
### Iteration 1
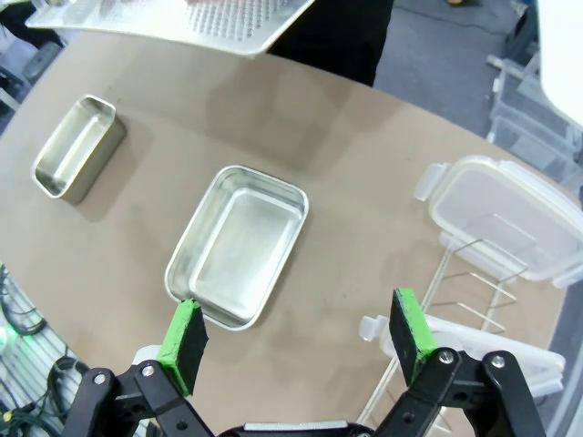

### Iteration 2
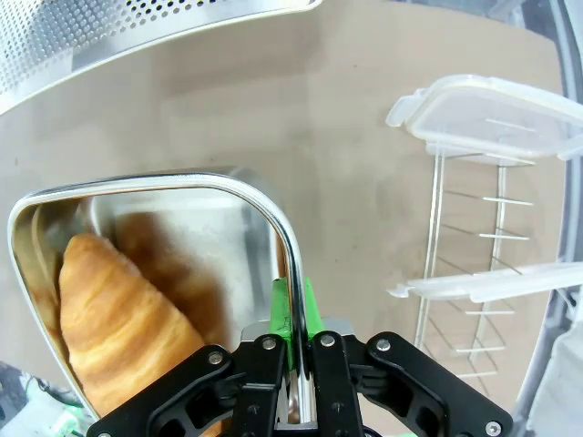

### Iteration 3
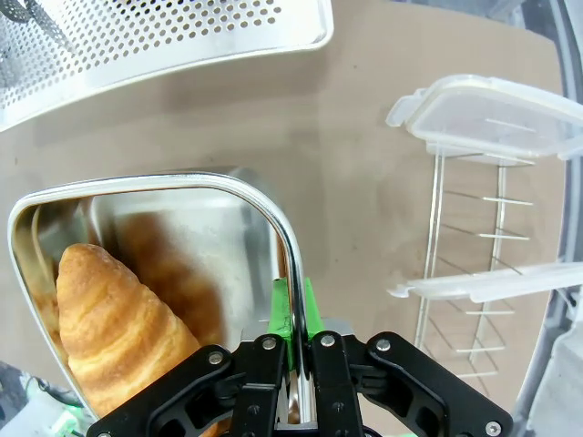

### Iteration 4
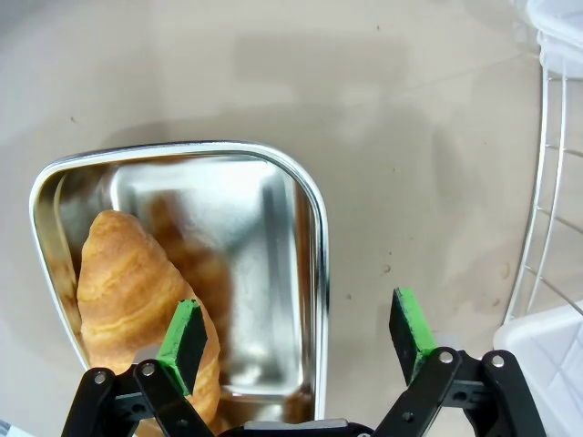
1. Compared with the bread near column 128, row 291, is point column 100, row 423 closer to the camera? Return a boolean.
True
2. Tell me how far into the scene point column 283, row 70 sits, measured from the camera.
Roughly 14.0cm from the viewpoint.
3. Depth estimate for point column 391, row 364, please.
20.0cm, roughly.
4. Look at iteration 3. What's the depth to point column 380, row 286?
Roughly 38.3cm from the viewpoint.
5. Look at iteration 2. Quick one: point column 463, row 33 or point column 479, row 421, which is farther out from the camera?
Probably point column 463, row 33.
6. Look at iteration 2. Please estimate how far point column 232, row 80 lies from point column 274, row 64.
Just about 5.3cm.
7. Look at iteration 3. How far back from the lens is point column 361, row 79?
It's roughly 34.8cm from the lens.
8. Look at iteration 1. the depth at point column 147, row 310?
It's 42.7cm away.
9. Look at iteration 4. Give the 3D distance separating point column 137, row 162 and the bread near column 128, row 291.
Around 6.6cm, point to point.
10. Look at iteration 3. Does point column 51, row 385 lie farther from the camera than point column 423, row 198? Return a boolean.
True
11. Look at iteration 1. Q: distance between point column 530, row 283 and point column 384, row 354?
Approximately 23.0cm.
